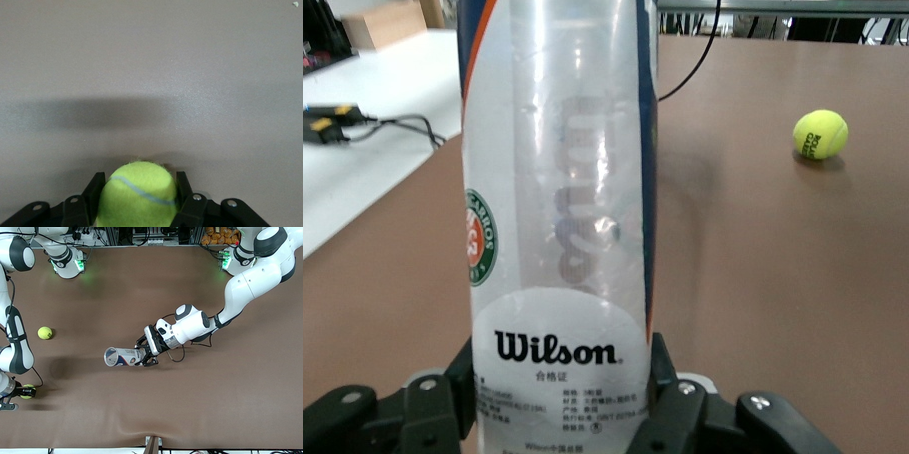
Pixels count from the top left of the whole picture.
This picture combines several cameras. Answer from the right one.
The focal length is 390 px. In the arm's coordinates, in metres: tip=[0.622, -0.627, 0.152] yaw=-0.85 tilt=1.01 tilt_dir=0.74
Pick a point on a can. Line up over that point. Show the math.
Can: at (559, 174)
Spot straight below the gripper: (567, 364)
Error right in the picture ≈ 0.007 m (as if seen from straight overhead; perspective puts the point's pixel left of the landing spot)
Error up in the picture ≈ -0.006 m (as if seen from straight overhead; perspective puts the point's pixel above the landing spot)
Picture right, in the arm's axes = (cos(yaw), sin(yaw)) = (cos(-0.85), sin(-0.85)) = (0.660, -0.751)
Picture up, in the arm's axes = (-sin(yaw), cos(yaw)) = (0.751, 0.660)
Move = error right · picture right + error up · picture up = 0.007 · (0.660, -0.751) + (-0.006) · (0.751, 0.660) = (0.000, -0.009) m
Target = tip + move = (0.622, -0.627) + (0.000, -0.009) = (0.622, -0.636) m
Length of the move = √(0.000² + (-0.009)²) = 0.009 m
Already lined up (within 0.02 m)? 0.009 < 0.02, so yes
